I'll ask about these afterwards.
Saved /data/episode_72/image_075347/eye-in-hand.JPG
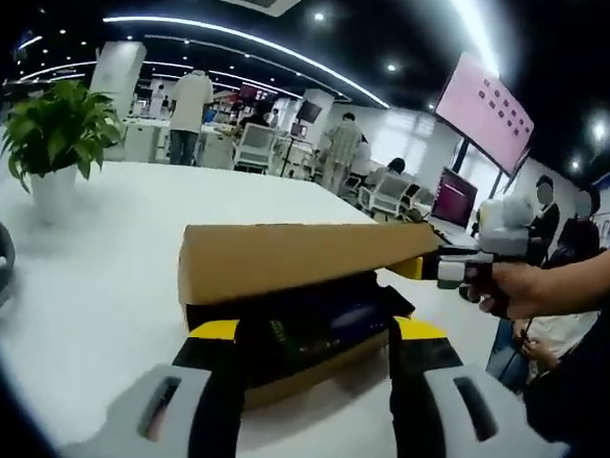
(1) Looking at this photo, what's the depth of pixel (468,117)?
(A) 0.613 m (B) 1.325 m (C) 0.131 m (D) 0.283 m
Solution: (A)
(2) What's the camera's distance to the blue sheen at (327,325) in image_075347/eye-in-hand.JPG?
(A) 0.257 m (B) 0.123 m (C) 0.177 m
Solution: (A)
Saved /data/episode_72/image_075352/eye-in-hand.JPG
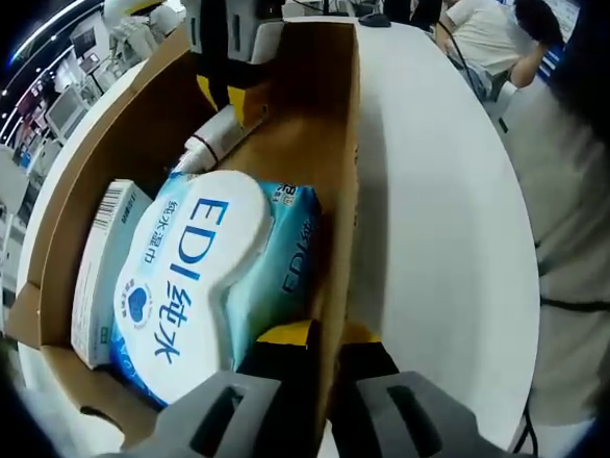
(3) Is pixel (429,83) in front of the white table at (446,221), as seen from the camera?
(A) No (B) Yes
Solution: (A)
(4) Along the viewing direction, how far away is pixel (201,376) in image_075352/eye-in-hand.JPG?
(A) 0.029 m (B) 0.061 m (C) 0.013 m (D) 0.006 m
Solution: (B)
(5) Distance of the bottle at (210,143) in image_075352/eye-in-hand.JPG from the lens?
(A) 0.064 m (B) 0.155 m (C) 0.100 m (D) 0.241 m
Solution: (B)
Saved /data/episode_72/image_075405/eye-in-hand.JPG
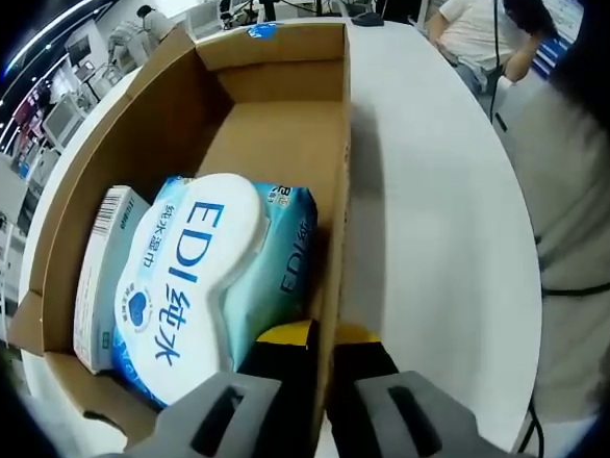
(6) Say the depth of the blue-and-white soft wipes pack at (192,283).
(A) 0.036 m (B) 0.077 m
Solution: (B)
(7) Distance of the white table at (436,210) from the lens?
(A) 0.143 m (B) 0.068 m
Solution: (A)
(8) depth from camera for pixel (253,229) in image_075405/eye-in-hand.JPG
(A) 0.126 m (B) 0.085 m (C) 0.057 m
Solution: (B)
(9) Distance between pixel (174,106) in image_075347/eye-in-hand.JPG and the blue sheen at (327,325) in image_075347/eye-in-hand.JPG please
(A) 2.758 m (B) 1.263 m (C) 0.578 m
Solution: (A)
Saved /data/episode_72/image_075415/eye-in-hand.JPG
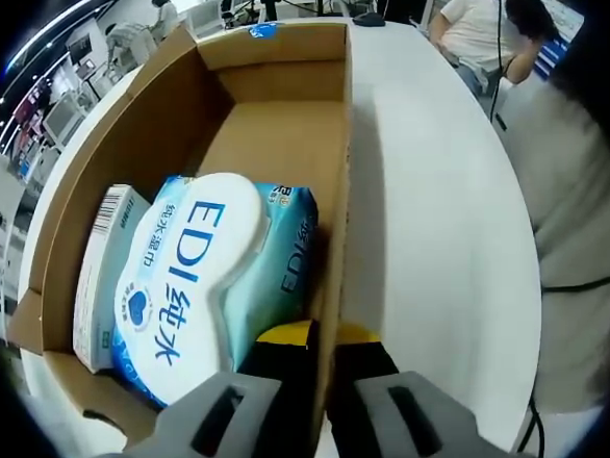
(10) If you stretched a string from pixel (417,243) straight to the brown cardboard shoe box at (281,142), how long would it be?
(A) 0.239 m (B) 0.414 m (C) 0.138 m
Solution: (C)
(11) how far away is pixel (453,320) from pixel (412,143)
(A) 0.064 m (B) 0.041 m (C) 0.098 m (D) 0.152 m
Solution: (D)
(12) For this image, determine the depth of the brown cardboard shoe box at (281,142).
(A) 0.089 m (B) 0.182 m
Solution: (B)
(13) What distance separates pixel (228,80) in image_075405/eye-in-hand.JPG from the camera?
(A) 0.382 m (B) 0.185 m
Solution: (B)
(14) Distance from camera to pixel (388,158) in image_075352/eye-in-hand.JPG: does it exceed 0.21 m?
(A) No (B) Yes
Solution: (A)
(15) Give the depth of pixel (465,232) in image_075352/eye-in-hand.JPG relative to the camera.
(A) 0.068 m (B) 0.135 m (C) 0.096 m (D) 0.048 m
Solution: (B)
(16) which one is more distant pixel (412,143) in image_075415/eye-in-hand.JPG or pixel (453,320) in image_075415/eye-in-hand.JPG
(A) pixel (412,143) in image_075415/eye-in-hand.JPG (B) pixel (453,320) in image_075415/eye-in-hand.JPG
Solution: (A)
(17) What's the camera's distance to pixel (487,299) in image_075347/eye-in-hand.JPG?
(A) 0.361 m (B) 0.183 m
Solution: (B)
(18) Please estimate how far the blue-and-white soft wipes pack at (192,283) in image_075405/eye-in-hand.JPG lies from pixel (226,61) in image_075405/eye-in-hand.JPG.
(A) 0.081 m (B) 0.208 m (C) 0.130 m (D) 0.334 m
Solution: (B)
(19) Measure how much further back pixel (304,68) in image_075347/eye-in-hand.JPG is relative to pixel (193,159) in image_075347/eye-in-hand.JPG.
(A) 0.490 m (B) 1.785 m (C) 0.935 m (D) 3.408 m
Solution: (B)
